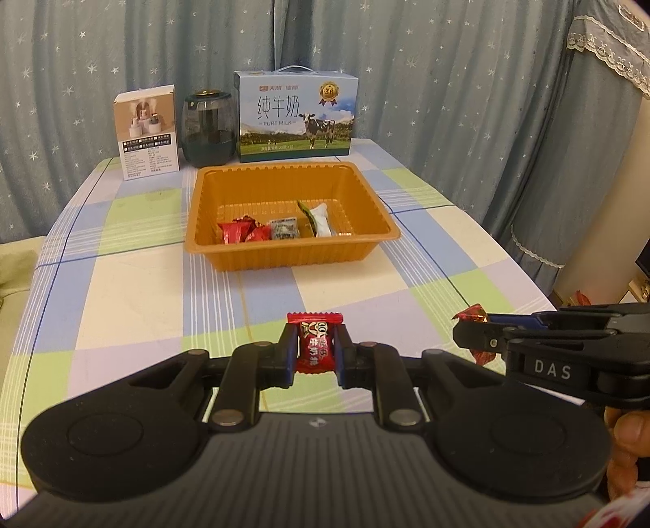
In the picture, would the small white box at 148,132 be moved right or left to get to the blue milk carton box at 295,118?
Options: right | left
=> right
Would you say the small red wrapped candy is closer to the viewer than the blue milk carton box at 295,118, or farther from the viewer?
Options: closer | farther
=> closer
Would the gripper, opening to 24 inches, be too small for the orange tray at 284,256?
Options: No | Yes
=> No
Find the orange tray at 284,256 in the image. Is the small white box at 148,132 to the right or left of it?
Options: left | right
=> left
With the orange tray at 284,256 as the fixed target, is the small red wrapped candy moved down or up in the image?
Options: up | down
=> up
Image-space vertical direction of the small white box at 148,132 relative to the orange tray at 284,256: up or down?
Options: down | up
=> up
